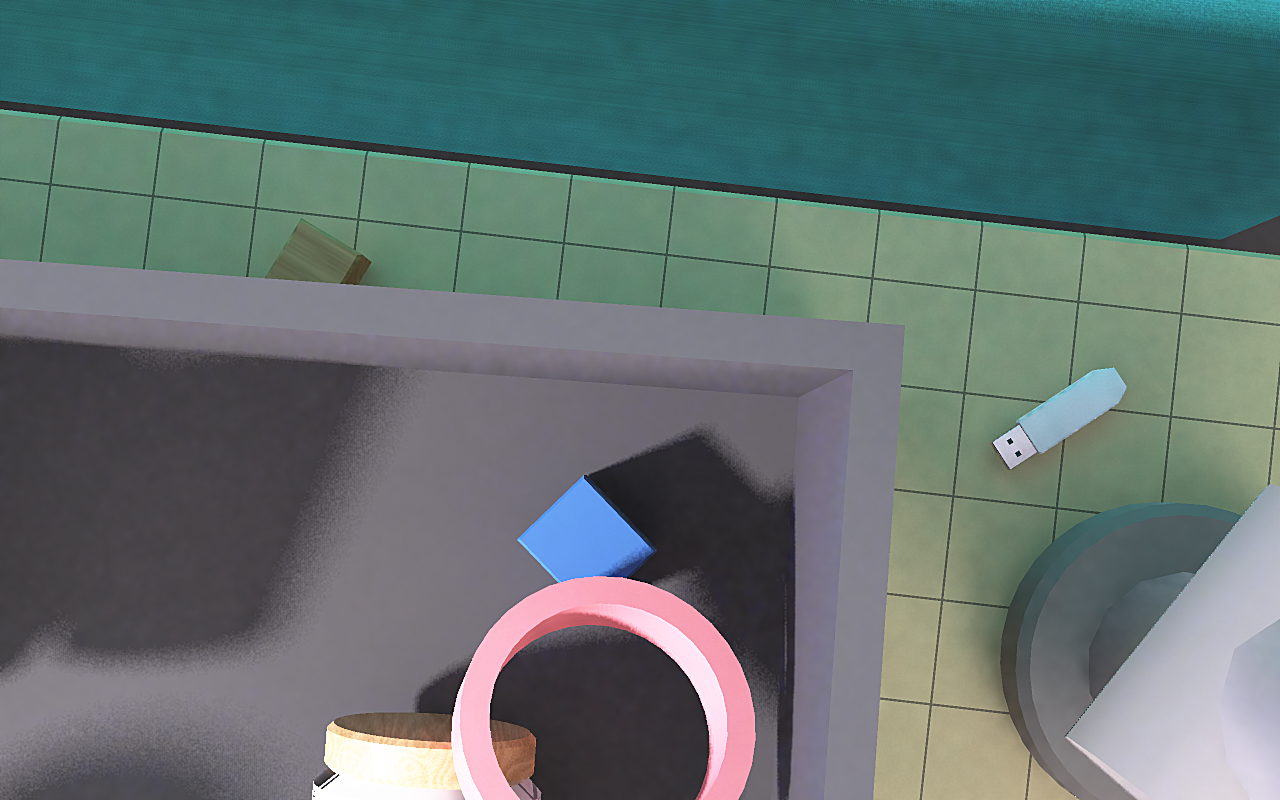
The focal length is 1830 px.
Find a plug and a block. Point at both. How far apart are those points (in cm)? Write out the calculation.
Plug: pixel (1060, 416), depth ≈ 65.5 cm
Block: pixel (587, 537), depth ≈ 62.1 cm
Offset in the image plane ≈ 17.3 cm
Depth offset = 65.5 - 62.1 = 3.4 cm
Distance = √(offset in the image plane² + depth offset²) = √(17.3² + 3.4²) = 17.6 cm
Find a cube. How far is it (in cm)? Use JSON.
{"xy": [318, 258], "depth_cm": 64.0}
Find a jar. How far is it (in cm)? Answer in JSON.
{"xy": [413, 758], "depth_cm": 58.1}
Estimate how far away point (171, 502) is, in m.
0.658
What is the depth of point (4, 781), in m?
0.654
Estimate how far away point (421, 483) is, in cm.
65.8
